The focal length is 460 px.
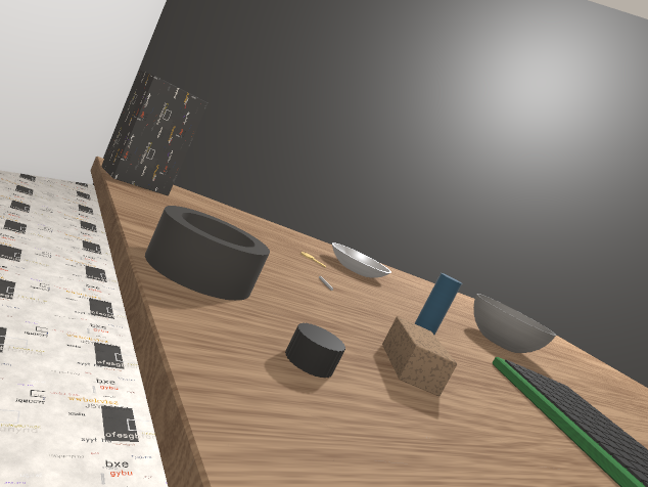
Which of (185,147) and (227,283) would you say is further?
(185,147)

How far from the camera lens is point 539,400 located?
559 mm

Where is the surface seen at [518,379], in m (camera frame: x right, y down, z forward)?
(0.254, 0.177, 0.605)

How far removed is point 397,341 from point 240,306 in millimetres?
165

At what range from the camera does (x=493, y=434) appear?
0.408 metres

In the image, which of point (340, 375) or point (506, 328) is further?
point (506, 328)

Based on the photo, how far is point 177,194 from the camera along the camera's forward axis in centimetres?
79.8

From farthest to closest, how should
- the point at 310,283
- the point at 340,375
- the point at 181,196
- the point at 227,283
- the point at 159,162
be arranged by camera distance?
the point at 181,196 → the point at 159,162 → the point at 310,283 → the point at 227,283 → the point at 340,375

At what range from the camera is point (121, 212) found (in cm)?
53.5

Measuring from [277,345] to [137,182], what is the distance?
45.3cm

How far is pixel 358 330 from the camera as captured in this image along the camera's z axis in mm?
519

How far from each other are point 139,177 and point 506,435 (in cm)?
60.0

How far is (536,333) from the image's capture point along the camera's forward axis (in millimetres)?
788

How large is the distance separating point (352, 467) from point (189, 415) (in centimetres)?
9.5

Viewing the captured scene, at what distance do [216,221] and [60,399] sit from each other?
113.7cm

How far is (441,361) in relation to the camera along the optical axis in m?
0.429

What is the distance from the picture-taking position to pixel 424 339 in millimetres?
462

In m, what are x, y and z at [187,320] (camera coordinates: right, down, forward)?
(-0.101, 0.057, 0.342)

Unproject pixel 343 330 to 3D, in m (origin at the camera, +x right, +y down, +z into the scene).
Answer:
(0.021, 0.093, 0.495)

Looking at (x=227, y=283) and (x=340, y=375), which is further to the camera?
(x=227, y=283)

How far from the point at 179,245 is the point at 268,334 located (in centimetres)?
10.9

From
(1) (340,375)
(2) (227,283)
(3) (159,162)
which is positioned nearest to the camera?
(1) (340,375)

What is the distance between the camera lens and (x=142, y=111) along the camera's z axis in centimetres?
67.4
